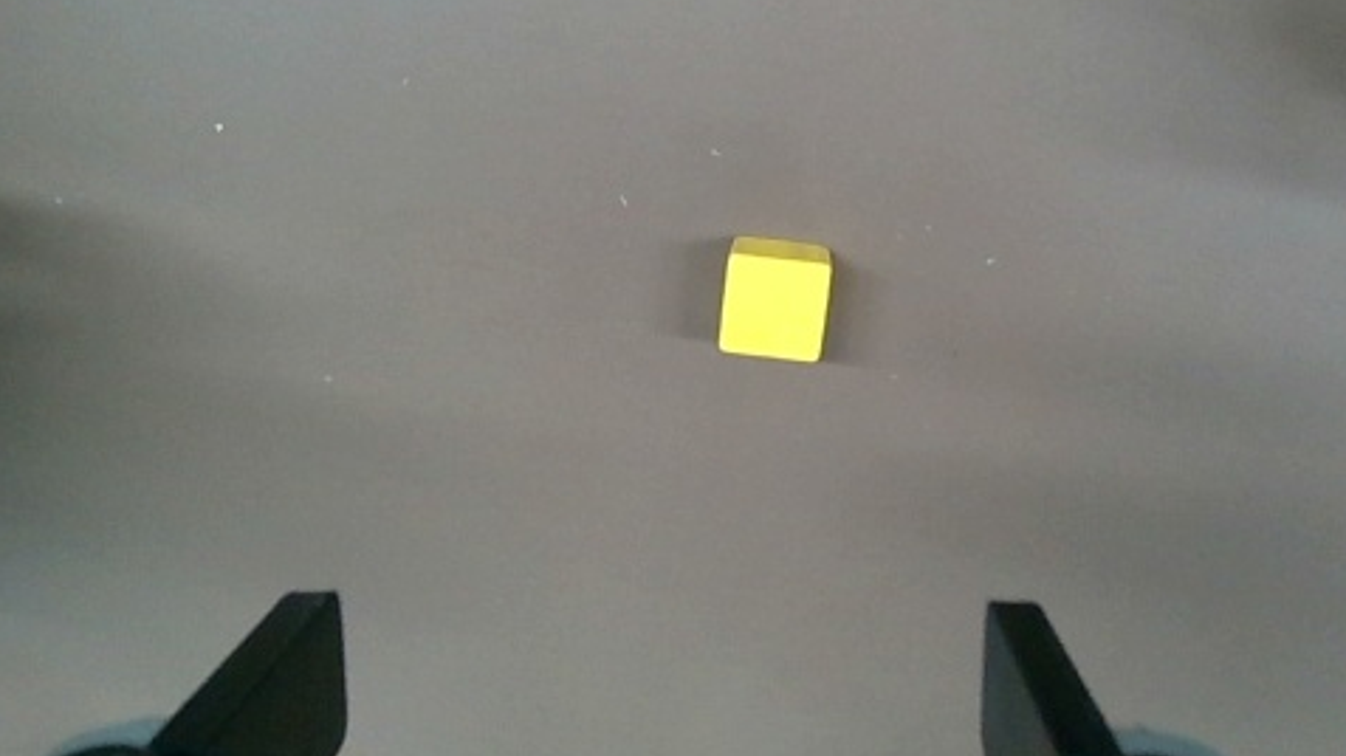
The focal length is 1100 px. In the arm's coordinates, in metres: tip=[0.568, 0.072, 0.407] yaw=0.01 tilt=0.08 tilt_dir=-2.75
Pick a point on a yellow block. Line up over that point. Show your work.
Yellow block: at (780, 280)
Where the gripper would land: (775, 230)
Error right in the picture ≈ 0.004 m
Error up in the picture ≈ -0.017 m
Picture right, in the arm's axes = (cos(yaw), sin(yaw)) = (cos(0.01), sin(0.01)) = (1.000, 0.010)
Picture up, in the arm's axes = (-sin(yaw), cos(yaw)) = (-0.010, 1.000)
Move = error right · picture right + error up · picture up = 0.004 · (1.000, 0.010) + (-0.017) · (-0.010, 1.000) = (0.004, -0.017) m
Goal = tip + move = (0.568, 0.072) + (0.004, -0.017) = (0.572, 0.055) m
Distance to move = √(0.004² + (-0.017)²) = 0.017 m
Lined up already (within 0.02 m)? 0.017 < 0.02, so yes
